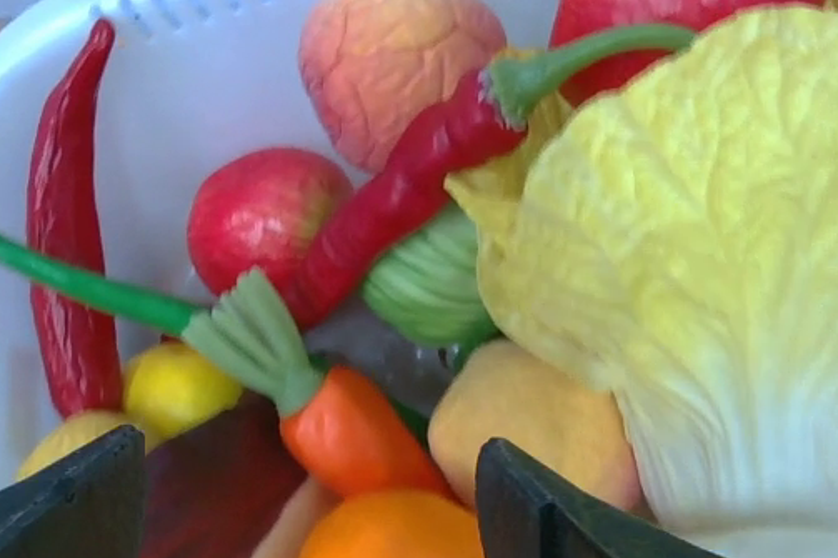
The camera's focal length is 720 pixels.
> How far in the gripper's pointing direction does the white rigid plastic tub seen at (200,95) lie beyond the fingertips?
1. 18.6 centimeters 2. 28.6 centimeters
1
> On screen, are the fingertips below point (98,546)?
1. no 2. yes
1
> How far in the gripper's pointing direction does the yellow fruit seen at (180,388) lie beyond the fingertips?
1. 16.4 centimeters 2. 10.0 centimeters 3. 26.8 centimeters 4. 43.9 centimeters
2
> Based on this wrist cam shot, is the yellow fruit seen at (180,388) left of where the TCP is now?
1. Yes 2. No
1
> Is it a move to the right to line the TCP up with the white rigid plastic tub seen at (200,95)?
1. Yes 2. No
2
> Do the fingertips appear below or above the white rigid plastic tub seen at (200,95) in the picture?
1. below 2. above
1
